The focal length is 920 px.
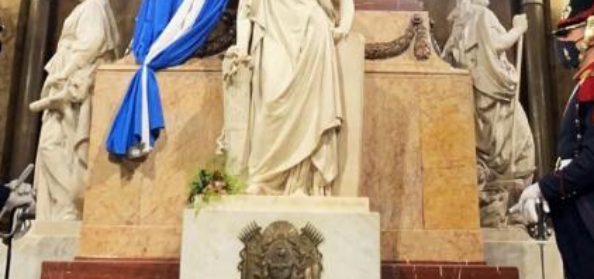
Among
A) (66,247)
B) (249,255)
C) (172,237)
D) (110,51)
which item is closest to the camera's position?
(249,255)

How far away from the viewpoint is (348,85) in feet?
17.4

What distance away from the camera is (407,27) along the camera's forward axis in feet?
20.3

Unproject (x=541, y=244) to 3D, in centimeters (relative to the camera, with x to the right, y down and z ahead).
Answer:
(171, 73, 650)

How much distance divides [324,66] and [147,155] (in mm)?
1353

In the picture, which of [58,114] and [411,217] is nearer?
[411,217]

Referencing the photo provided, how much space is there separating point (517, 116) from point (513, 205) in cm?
74

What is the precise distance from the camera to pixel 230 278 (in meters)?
4.53

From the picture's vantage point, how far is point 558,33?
6095mm

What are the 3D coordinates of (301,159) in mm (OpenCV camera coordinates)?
(26, 109, 4931)

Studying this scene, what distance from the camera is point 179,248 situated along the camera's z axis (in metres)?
5.45

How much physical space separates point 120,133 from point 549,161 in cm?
794

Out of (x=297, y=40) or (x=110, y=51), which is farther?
(x=110, y=51)

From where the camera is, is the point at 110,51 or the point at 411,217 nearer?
the point at 411,217

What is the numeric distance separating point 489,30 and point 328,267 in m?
3.97

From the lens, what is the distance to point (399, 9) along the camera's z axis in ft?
20.9

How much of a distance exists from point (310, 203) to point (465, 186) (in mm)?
1377

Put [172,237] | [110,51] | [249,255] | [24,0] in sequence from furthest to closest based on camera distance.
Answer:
[24,0] > [110,51] > [172,237] > [249,255]

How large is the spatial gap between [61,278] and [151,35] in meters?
1.71

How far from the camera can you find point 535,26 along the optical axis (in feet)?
42.7

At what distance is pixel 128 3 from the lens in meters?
13.6

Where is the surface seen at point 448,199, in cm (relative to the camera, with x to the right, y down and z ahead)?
(93, 37, 567)

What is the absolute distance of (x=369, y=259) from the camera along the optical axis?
15.0 feet
